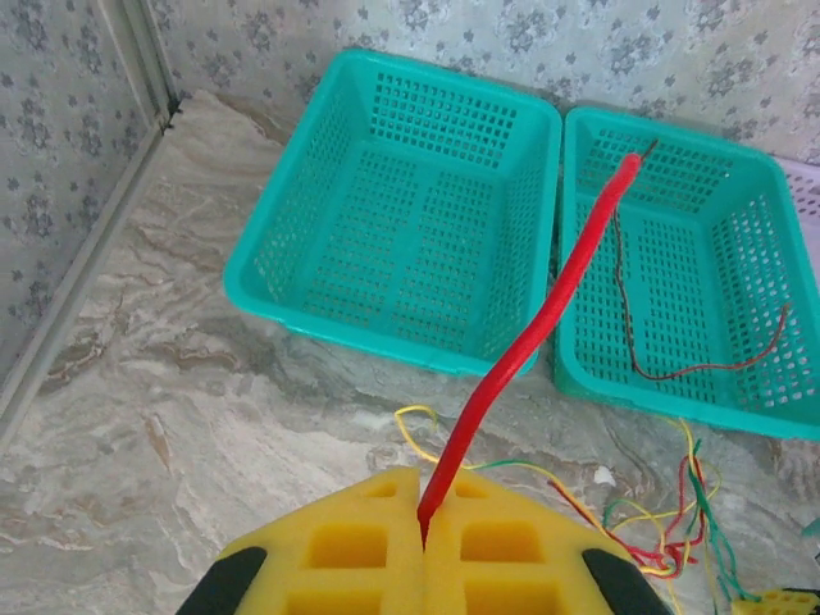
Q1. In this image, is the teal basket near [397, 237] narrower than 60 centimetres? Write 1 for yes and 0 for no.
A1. 1

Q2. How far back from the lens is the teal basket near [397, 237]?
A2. 57.1 centimetres

